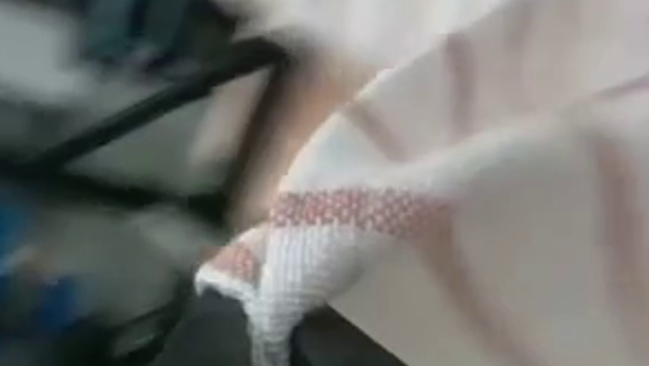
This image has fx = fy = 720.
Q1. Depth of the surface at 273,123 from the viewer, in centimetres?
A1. approx. 75.8 cm

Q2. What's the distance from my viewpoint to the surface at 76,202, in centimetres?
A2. approx. 73.8 cm

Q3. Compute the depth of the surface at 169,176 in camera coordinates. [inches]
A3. approx. 31.5 in

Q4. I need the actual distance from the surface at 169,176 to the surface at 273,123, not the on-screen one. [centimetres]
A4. approx. 14.0 cm

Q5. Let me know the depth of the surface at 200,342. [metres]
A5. approx. 0.081 m

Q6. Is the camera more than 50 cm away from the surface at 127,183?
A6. yes

